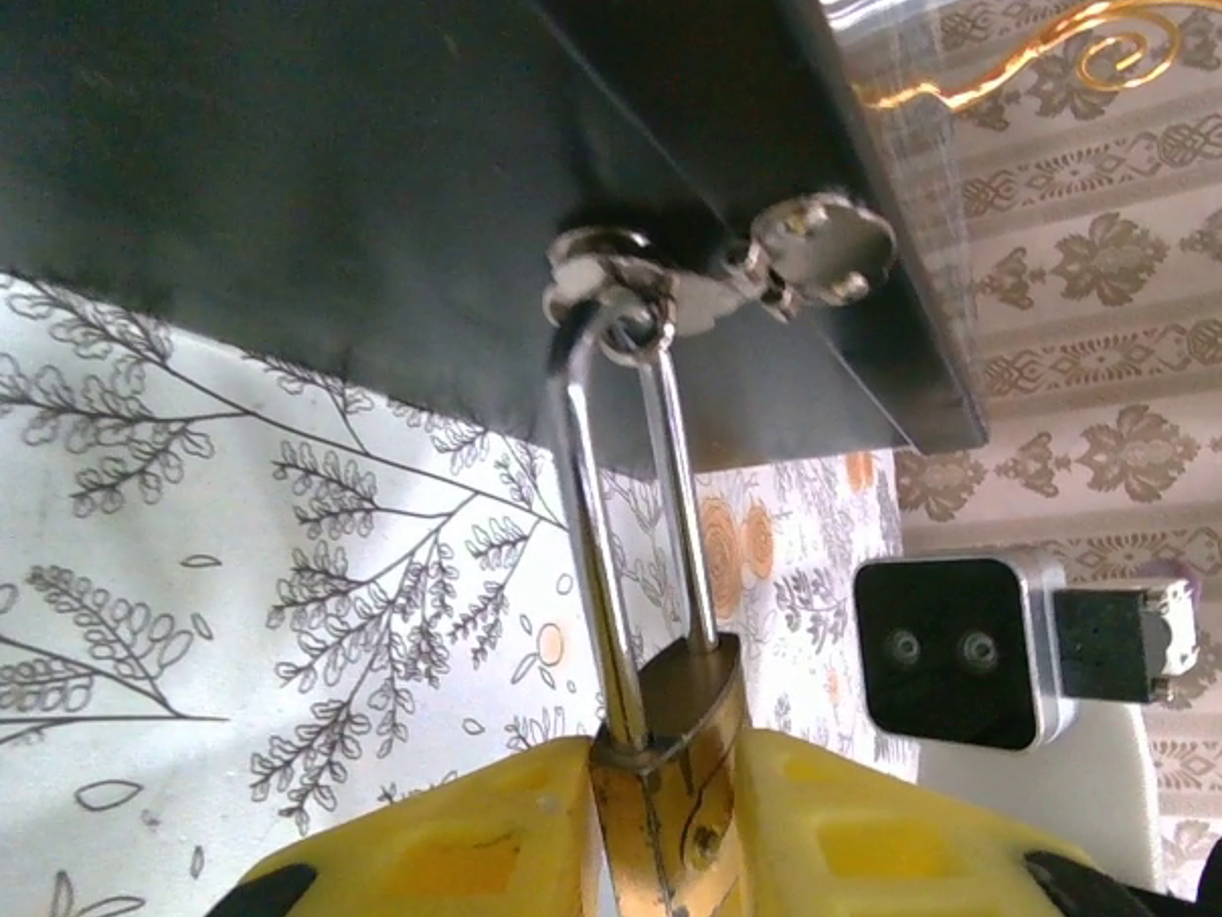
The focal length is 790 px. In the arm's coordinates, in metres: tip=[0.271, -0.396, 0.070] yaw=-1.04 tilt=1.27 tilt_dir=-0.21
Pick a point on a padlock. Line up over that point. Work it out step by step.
Padlock: at (668, 788)
Where the gripper would land: (669, 773)
Gap right in the image ≈ -0.009 m
Gap up in the image ≈ -0.002 m
Image right, in the arm's axes = (cos(yaw), sin(yaw)) = (cos(-1.04), sin(-1.04)) = (0.506, -0.862)
Image up, in the arm's axes = (-sin(yaw), cos(yaw)) = (0.862, 0.506)
Move = gap right · image right + gap up · image up = -0.009 · (0.506, -0.862) + (-0.002) · (0.862, 0.506) = (-0.006, 0.007) m
New position = tip + move = (0.271, -0.396) + (-0.006, 0.007) = (0.265, -0.389) m
Distance to move = √((-0.006)² + 0.007²) = 0.009 m
Lined up to begin with (within 0.02 m)? 0.009 < 0.02, so yes
